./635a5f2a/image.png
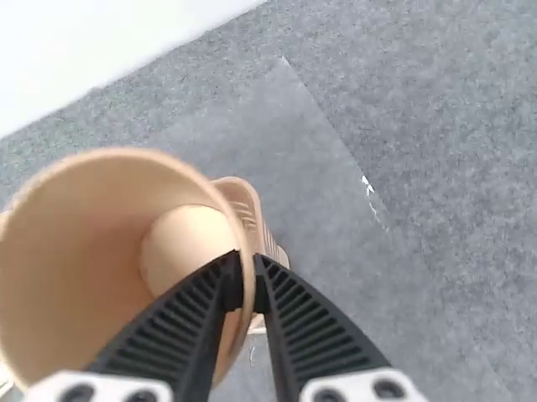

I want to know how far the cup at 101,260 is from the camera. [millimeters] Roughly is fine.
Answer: Approx. 169 millimeters.
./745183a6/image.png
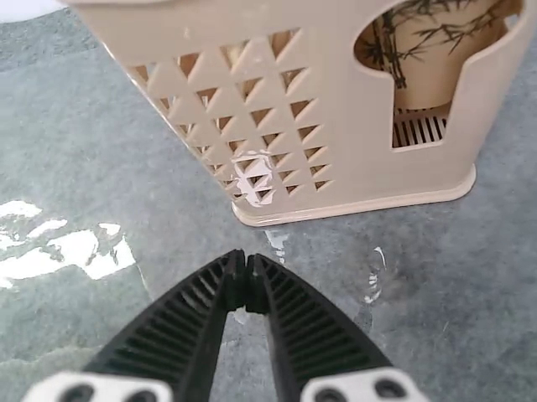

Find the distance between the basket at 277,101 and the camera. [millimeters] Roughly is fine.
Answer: Approx. 138 millimeters.
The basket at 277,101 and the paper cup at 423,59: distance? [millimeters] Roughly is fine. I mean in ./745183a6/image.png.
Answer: Approx. 53 millimeters.
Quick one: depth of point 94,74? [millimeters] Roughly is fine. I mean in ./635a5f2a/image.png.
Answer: Approx. 406 millimeters.
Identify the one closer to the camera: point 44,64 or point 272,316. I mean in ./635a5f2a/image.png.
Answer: Point 272,316.
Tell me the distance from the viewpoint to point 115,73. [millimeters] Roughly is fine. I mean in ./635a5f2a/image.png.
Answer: Approx. 417 millimeters.
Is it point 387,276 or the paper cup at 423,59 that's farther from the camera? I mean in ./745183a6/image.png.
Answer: Point 387,276.
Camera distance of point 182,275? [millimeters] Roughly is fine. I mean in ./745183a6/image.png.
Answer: Approx. 233 millimeters.
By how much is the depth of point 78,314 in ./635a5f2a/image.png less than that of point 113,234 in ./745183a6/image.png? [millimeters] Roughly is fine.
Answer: 108 millimeters.
